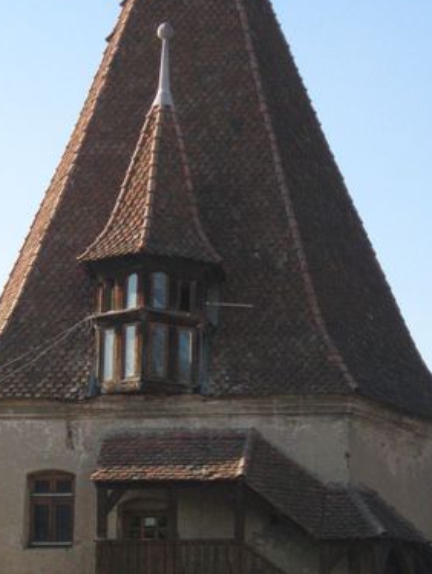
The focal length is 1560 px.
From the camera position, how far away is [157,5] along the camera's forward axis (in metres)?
28.8

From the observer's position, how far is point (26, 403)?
2403cm

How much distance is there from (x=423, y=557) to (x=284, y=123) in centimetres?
843

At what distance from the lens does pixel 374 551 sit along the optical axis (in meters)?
22.2

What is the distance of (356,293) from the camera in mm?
26450

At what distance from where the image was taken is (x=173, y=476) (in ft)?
72.9

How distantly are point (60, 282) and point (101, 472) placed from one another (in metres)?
4.22

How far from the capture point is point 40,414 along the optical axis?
24.0 m

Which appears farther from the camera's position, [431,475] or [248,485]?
[431,475]

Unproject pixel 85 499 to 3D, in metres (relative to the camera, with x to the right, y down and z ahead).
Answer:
(-1.99, 3.23, 23.55)

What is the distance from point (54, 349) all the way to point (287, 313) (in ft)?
12.3

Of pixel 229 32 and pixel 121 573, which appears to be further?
pixel 229 32

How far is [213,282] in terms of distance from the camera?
2488 cm

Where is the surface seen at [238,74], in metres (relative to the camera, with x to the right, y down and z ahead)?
(0.39, -3.76, 27.72)

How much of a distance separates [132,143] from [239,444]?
672 centimetres

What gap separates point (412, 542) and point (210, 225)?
6.46 m

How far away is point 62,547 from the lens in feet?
76.6

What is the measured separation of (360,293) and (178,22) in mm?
6143

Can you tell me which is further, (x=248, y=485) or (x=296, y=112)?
(x=296, y=112)

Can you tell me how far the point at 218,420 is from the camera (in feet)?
77.5

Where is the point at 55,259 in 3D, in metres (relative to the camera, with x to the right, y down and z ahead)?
(-2.66, -0.46, 25.89)
